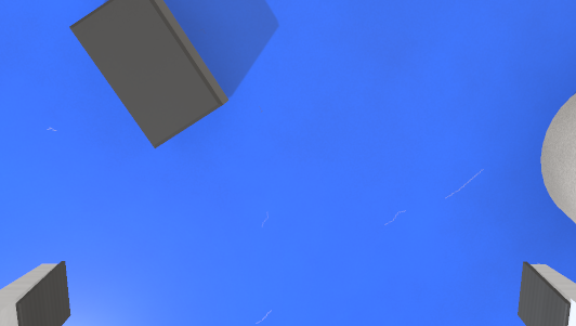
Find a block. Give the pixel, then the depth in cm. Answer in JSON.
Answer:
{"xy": [149, 62], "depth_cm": 18.1}

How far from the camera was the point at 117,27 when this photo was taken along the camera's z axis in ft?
0.586

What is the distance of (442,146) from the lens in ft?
0.689

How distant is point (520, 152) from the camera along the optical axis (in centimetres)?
21.1

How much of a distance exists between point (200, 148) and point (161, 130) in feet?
0.086

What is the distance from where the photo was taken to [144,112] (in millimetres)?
184

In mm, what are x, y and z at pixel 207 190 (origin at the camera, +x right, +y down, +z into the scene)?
(-32, 11, 213)

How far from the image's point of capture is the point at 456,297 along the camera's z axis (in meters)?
0.223

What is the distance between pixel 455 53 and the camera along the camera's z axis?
0.203m

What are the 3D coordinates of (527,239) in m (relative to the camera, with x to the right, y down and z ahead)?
(0.099, 0.032, 0.218)

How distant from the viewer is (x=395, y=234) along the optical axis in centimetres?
21.7

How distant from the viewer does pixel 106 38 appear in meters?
0.179
